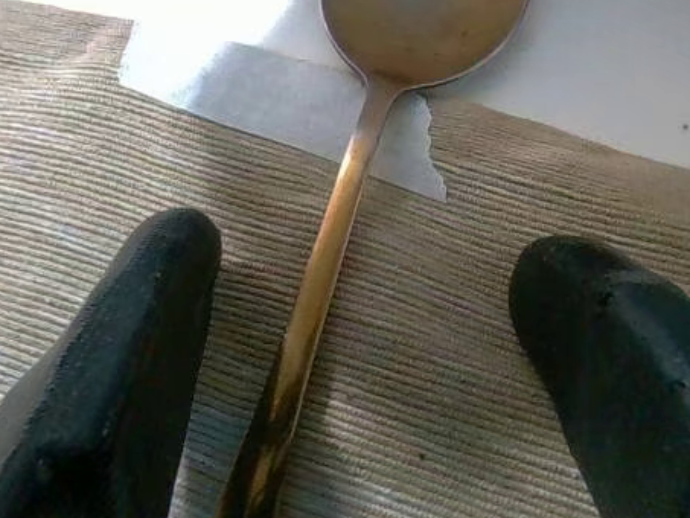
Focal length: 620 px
**Measure the straight-line distance from the surface at (437, 384) to the surface at (479, 163). Reply in plain English.**
About 3.8 cm, straight-line.

**Camera distance of the surface at (288, 214)? Reply in plain English.**
Roughly 10.5 cm from the viewpoint.

**So how far is the surface at (329, 383) from the surface at (37, 58)? Reply in plain English.**
Best guess: 8.2 cm.

**From the camera, how far is the surface at (395, 468)? Reply in plain English.**
9.2 cm from the camera.

**Estimate the distance between the camera and the surface at (329, 383). Reply in plain English.**
That's 9.6 cm.

**Find the depth of the surface at (37, 58). Reply in plain English.**
Estimated at 11.4 cm.

**What's the z-distance of the surface at (588, 153) from the camera? Reply in plain English.**
Its depth is about 10.9 cm.

